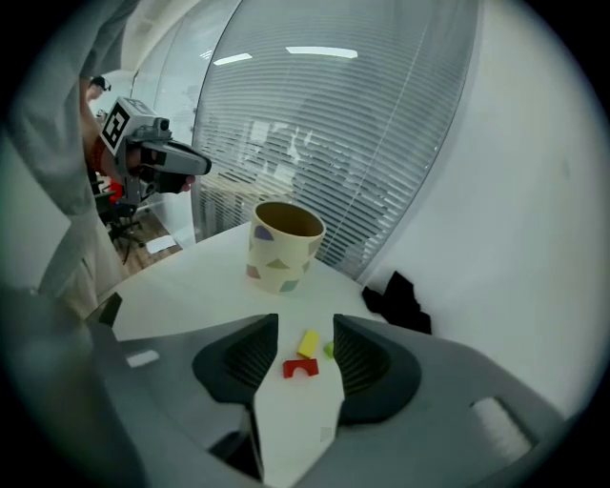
depth from camera for point (x=381, y=169)
In mm, please. No need to be exact.
367 mm
Estimate the distance between the camera and point (x=339, y=170). In mm, please. No need to be exact.
421 mm
Could you work out the distance between point (x=212, y=298) and point (x=381, y=169)? In mm, please. No need to be exact.
565 mm
Point (x=212, y=298) vs point (x=370, y=160): is the first one nearer the camera?
yep
